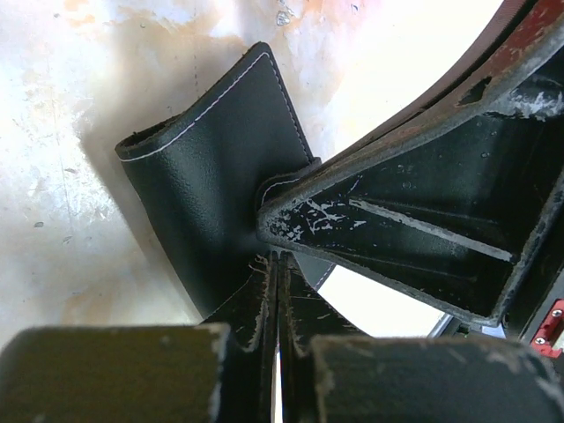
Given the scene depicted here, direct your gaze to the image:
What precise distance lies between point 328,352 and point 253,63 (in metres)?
0.114

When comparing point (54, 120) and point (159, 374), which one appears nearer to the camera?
point (159, 374)

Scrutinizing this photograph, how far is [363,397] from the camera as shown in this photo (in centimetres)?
3.0

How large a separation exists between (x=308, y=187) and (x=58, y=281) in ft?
0.257

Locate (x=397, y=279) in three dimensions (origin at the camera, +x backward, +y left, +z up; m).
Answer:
(-0.121, -0.037, -0.022)

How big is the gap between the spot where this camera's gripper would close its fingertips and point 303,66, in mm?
88

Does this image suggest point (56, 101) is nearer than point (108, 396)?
No

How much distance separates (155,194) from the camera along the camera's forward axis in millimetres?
112

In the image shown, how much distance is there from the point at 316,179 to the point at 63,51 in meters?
0.078

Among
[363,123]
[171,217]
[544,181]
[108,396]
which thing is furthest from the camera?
[363,123]

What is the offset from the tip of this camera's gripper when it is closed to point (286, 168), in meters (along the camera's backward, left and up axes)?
(-0.002, -0.004, 0.036)

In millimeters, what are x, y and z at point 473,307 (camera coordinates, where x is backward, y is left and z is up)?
(-113, -57, -29)

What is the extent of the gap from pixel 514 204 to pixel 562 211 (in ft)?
0.050

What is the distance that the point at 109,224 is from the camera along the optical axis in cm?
11.6

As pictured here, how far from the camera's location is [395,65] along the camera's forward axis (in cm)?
23.5

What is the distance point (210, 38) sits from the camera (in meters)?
0.133

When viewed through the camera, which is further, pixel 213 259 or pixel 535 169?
pixel 213 259

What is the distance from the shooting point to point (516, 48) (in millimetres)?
85

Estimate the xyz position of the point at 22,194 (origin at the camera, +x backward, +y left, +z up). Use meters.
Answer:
(-0.097, 0.067, 0.004)

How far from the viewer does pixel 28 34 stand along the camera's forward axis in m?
0.093

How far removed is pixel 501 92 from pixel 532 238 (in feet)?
0.124

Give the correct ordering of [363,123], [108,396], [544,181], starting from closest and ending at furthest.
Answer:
[108,396] < [544,181] < [363,123]

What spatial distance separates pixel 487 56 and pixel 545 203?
4.2cm

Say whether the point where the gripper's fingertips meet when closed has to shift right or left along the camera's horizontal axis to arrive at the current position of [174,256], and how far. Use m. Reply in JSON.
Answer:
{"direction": "left", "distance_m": 0.034}

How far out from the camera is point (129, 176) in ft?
0.368

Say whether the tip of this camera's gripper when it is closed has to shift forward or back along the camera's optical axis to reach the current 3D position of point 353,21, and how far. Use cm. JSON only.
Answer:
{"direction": "forward", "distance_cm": 4.6}

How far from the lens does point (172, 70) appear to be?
12.4cm
